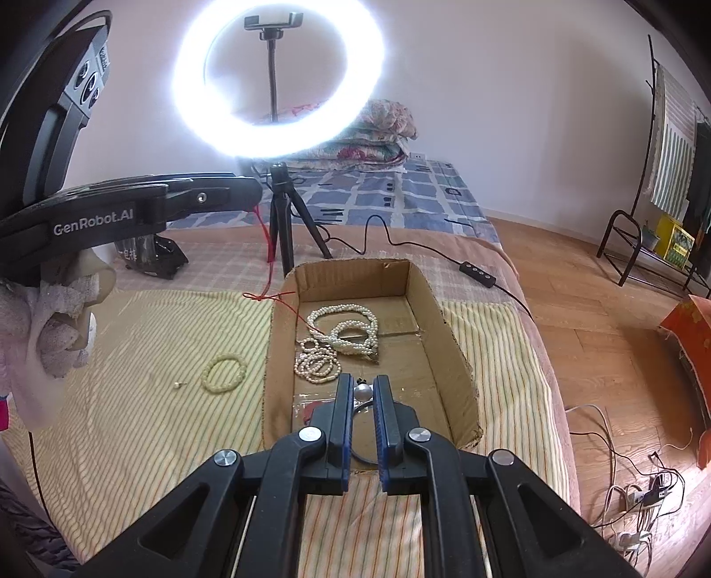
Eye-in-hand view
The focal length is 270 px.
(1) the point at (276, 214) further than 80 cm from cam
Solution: No.
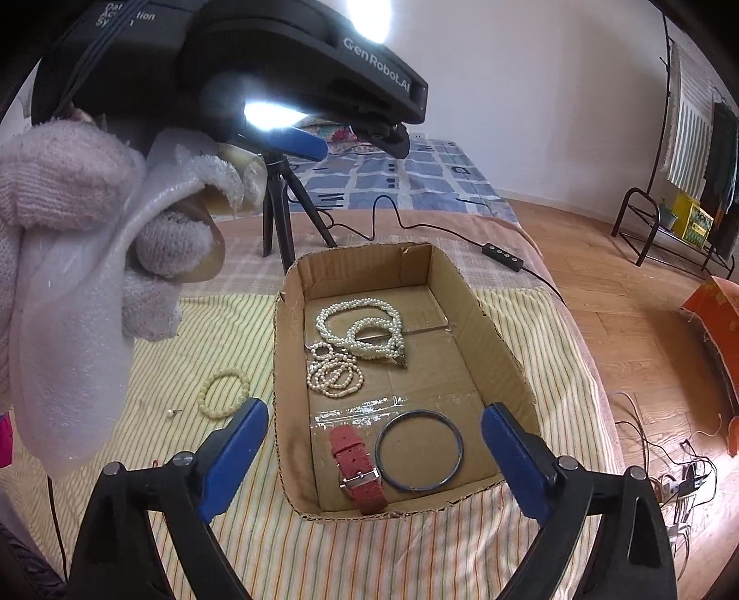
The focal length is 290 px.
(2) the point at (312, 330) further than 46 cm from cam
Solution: No.
